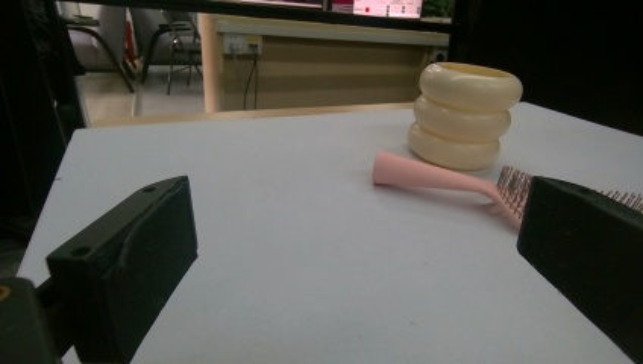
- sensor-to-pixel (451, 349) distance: 0.162 m
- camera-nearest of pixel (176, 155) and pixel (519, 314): pixel (519, 314)
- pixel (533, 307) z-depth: 0.192 m
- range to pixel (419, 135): 0.368 m
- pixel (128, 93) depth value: 2.984 m
